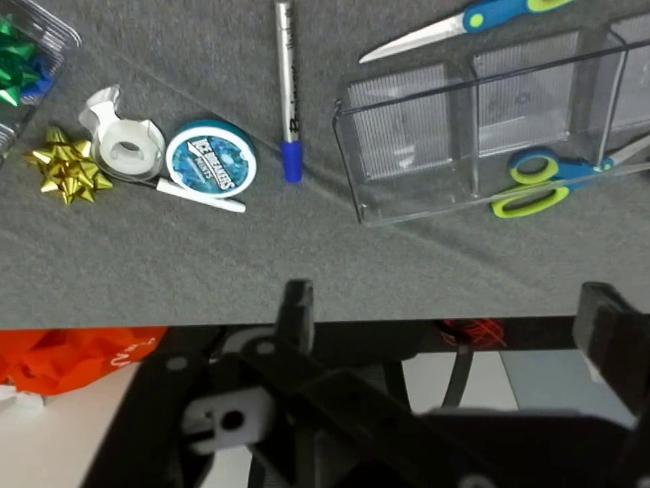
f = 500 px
The distance from the camera to point [534, 194] comes out to 51.8 cm.
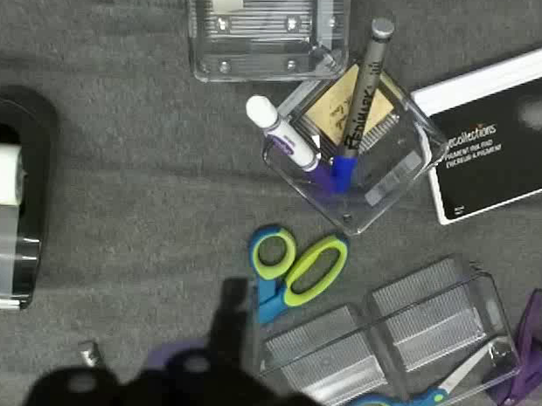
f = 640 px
The distance from the camera to point [199, 266] comes out to 56.2 cm.
